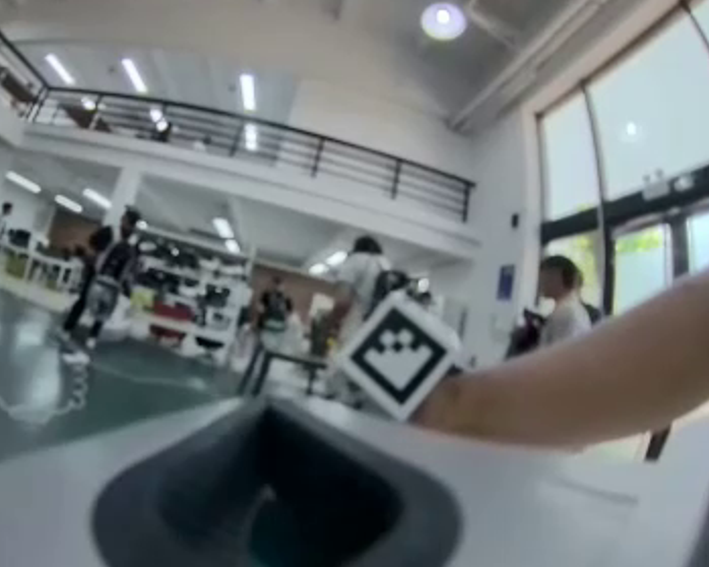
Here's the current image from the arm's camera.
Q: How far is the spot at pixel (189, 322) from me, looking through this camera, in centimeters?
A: The spot at pixel (189, 322) sits about 417.2 cm away.
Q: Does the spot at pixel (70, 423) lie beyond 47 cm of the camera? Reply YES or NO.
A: YES
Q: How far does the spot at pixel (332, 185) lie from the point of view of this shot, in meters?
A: Maybe 3.969 m.
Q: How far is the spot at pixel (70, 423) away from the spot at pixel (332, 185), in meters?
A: Around 3.738 m, point to point.
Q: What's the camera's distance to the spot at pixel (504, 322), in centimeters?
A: Maybe 381.0 cm.
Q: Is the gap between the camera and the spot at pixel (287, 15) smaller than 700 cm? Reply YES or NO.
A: YES
